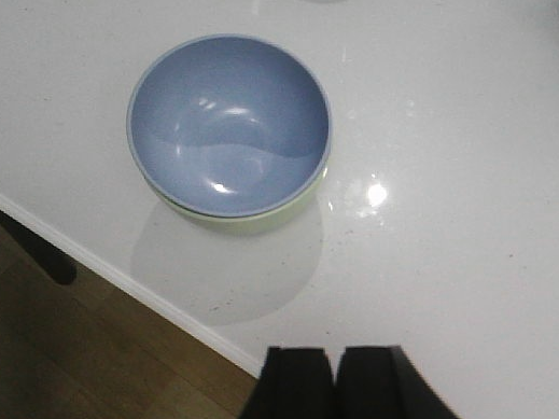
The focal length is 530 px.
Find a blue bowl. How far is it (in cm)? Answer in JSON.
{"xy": [228, 121], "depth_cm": 42.1}
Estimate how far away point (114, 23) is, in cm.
50.9
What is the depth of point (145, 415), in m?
1.056
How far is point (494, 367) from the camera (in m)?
0.355
